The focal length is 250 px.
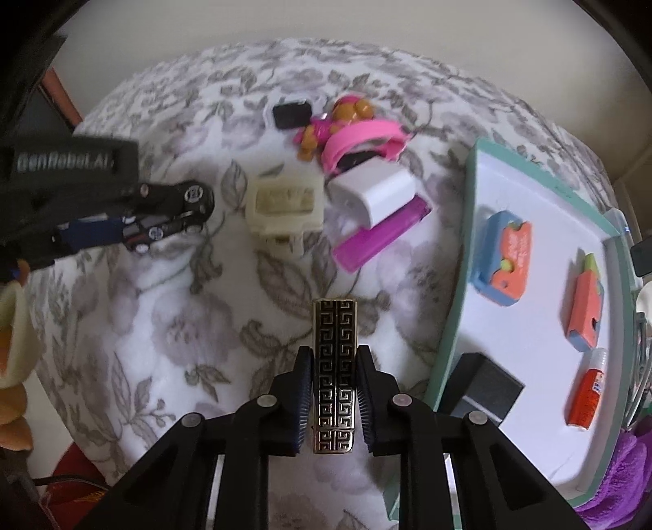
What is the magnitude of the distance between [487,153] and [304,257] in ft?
0.62

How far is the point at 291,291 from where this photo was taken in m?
0.16

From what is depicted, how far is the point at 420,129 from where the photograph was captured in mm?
199

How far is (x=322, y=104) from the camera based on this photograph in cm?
21.1

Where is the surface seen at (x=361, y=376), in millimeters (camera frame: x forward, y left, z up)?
(96, -12, -36)

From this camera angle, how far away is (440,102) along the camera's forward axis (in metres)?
0.21

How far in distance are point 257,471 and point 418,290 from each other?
0.14m

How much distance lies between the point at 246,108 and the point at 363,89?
5.28 inches

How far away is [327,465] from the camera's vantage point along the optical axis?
0.13m

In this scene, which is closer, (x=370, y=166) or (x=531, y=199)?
(x=370, y=166)

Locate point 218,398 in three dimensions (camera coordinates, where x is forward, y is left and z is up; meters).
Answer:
(0.138, 0.072, -0.072)

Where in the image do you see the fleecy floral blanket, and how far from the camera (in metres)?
[163,326], 0.151 metres

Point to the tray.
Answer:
[545,238]

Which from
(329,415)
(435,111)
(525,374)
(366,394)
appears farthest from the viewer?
(435,111)

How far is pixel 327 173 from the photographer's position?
18.3cm

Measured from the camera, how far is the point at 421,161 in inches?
7.35

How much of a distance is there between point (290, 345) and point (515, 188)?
0.24 m

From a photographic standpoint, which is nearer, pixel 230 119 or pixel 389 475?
pixel 389 475

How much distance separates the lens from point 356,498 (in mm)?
118
